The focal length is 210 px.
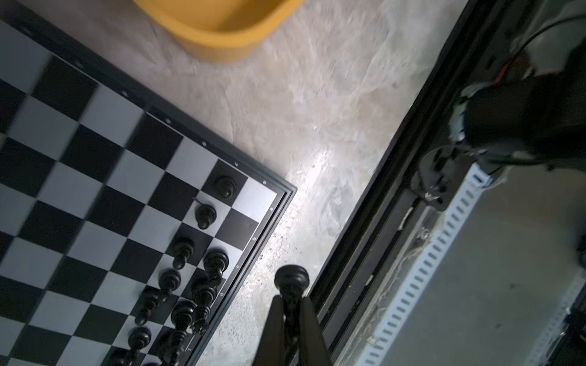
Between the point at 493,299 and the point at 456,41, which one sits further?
the point at 493,299

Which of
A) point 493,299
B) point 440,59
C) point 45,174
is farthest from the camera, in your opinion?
point 493,299

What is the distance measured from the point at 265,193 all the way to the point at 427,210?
7.87 inches

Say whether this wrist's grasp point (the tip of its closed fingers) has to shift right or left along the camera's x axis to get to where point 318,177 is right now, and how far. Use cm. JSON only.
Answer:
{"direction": "right", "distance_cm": 3.1}

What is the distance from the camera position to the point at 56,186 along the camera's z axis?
137mm

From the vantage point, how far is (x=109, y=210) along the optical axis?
147 mm

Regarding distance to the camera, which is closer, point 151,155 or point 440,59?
point 151,155

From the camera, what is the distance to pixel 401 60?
210 mm

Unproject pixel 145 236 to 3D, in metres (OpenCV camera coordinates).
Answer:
(-0.109, 0.035, 0.156)

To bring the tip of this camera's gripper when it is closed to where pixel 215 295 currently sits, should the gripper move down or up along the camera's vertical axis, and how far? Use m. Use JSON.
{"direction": "down", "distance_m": 0.033}

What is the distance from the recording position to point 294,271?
101 millimetres

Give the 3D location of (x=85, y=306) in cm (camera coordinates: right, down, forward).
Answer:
(-15.3, 8.3, 15.4)

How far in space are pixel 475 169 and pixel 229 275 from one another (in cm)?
31.3

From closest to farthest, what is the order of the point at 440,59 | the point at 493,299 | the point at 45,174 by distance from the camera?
1. the point at 45,174
2. the point at 440,59
3. the point at 493,299

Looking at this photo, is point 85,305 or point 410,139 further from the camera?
point 410,139

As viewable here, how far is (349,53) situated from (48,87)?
22.6 cm

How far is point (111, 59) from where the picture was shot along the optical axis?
5.80 inches

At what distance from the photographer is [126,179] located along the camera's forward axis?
0.481 feet

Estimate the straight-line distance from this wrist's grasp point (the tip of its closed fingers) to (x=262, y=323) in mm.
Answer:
155

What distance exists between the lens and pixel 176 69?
0.16m

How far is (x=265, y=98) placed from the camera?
7.12 inches

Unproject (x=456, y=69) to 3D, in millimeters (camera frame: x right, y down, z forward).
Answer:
(185, -122, 226)

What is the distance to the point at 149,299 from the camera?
6.29 inches

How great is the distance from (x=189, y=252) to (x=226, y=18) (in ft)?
0.57

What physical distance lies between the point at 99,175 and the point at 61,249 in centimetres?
5.6

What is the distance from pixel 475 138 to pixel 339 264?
0.602 ft

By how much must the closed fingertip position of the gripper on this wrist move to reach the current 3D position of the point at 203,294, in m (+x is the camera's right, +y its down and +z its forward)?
(-0.068, 0.030, 0.073)
